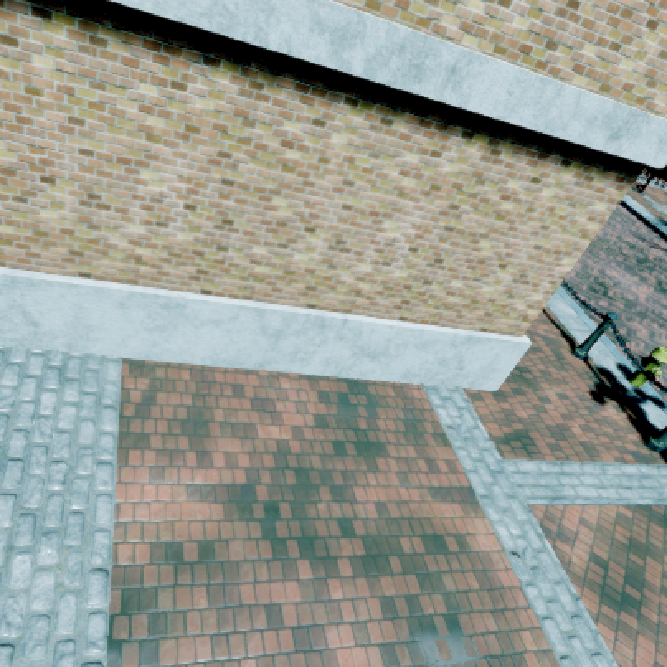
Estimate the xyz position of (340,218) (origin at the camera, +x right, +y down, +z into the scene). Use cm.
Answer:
(6, -107, 535)

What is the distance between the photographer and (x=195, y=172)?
4.72m

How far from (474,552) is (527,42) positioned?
451 centimetres

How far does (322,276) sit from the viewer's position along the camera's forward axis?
5710mm

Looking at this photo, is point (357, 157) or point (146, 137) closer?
point (146, 137)

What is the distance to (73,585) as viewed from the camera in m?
3.54

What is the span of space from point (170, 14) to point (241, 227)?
171 cm

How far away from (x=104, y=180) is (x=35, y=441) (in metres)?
2.31

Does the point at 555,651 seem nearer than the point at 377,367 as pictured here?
Yes

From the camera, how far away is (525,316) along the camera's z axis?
6.82 metres

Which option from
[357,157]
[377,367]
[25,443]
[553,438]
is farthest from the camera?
[553,438]

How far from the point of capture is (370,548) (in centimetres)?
469

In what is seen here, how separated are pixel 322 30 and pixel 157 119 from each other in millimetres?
1418

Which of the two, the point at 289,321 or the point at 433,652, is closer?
the point at 433,652

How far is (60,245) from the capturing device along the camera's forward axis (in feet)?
15.7

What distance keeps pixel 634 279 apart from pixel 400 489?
10.9 meters

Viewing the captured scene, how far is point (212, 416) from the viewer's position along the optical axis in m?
5.35

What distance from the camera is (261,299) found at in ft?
18.7

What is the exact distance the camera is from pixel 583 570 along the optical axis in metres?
5.35

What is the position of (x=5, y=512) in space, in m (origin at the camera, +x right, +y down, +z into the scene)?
(-2.55, 1.39, 3.81)

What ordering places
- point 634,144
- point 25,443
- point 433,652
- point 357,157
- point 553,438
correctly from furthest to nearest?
1. point 553,438
2. point 634,144
3. point 357,157
4. point 25,443
5. point 433,652

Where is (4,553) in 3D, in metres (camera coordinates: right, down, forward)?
(-2.42, 1.62, 3.56)

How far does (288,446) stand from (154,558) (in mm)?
1830
